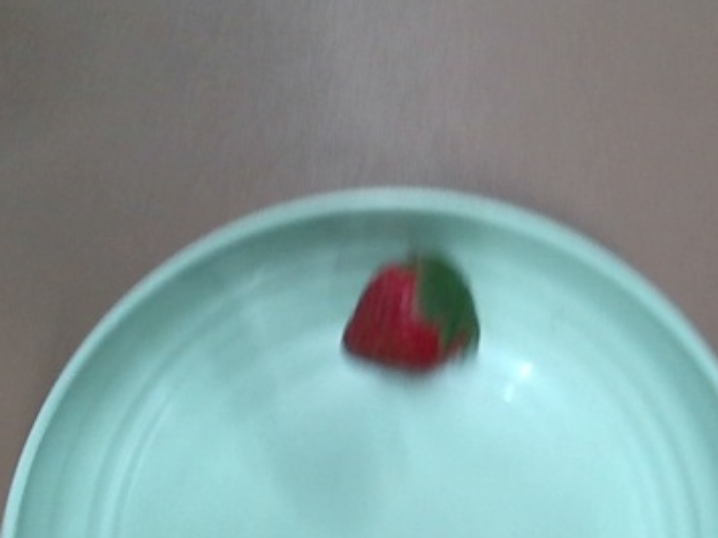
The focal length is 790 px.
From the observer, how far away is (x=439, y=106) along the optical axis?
23.3 cm

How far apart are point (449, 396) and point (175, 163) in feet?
0.34

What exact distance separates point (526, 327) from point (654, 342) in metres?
0.04

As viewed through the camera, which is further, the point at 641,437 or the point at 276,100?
the point at 276,100

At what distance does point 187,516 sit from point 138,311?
5.9 cm

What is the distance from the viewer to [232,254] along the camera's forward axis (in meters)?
0.21

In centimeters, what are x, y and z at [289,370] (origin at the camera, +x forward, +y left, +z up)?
(22.0, 1.9, -2.9)

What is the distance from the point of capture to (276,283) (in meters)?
0.22

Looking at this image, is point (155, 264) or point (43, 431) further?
point (155, 264)

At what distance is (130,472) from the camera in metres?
0.21

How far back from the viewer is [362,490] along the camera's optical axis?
0.22 m

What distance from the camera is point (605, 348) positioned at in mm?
212

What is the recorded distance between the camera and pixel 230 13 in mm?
240

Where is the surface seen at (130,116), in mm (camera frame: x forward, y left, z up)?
(237, 65, 43)

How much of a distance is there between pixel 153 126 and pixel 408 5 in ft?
0.27

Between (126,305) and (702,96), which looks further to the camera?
(702,96)

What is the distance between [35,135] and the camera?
0.24 metres

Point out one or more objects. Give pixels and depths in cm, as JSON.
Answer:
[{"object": "strawberry", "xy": [414, 313], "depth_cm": 19.8}, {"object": "plate", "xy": [173, 449], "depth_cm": 21.7}]
